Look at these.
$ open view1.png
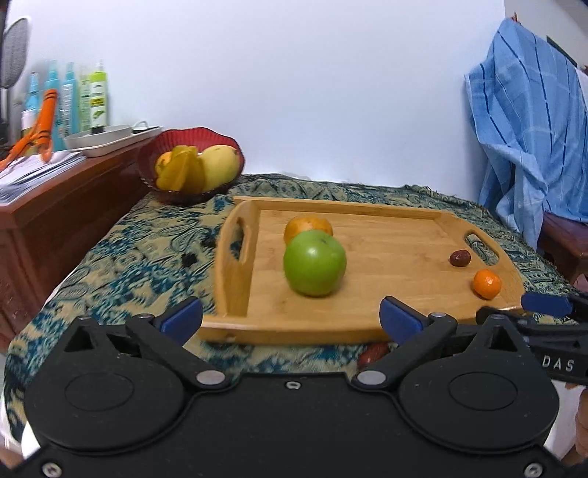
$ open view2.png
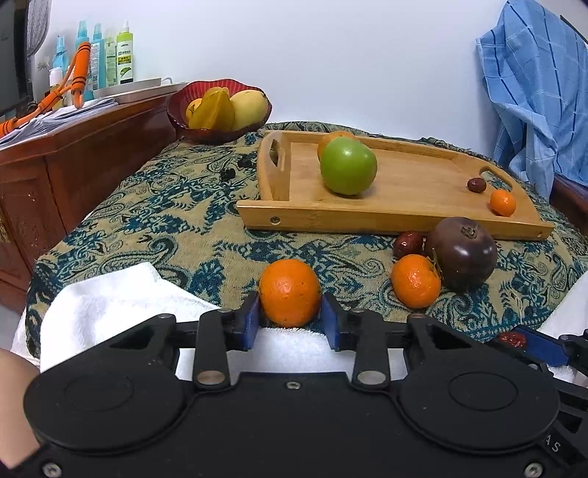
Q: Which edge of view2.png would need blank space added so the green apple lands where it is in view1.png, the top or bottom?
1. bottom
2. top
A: 2
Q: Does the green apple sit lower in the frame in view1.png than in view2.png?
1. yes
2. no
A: 1
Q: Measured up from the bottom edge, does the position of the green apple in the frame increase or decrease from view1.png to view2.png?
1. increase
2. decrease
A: 1
